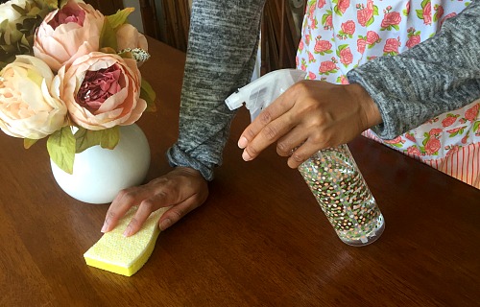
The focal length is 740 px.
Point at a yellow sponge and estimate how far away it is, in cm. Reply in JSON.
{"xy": [125, 247], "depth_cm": 83.0}
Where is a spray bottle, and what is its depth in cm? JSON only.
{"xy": [323, 167], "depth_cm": 79.3}
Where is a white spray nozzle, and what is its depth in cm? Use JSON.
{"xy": [264, 90], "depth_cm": 77.5}
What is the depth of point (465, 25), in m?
0.760
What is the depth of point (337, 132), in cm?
74.7
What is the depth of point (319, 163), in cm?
79.3
